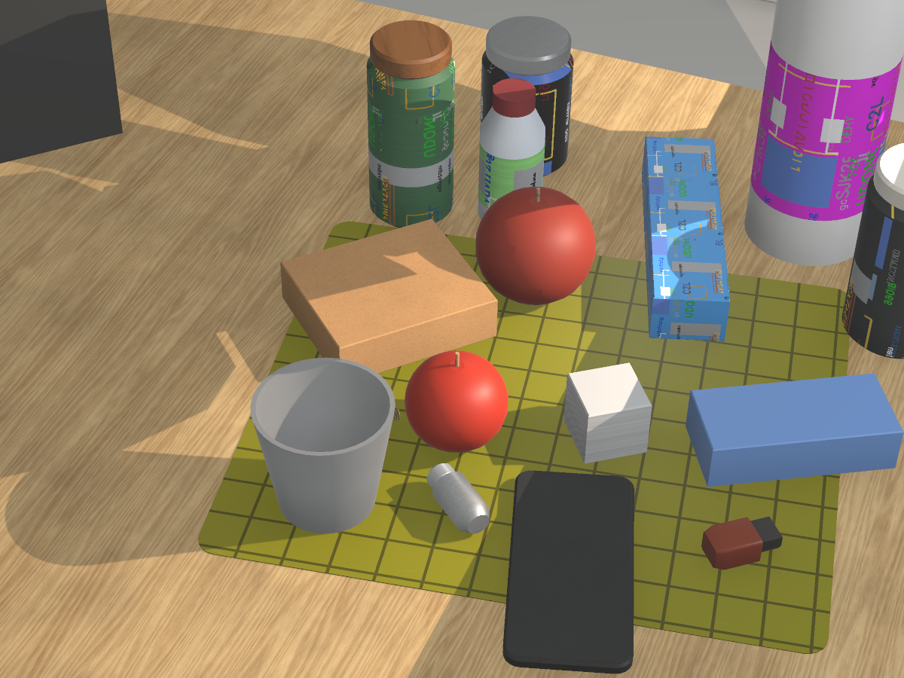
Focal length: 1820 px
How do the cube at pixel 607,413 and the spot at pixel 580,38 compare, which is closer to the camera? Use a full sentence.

Comparing the cube at pixel 607,413 and the spot at pixel 580,38, the smaller distance from the camera belongs to the cube at pixel 607,413.

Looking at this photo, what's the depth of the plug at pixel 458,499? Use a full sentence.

The scene depth at the plug at pixel 458,499 is 108.3 cm.

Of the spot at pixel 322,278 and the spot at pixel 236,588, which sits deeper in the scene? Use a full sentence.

Of the spot at pixel 322,278 and the spot at pixel 236,588, the one with the larger depth is the spot at pixel 322,278.

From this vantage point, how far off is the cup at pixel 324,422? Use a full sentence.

The scene depth at the cup at pixel 324,422 is 111.3 cm.

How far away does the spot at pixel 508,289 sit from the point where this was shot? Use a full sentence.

Relative to the camera, the spot at pixel 508,289 sits at a depth of 122.4 cm.

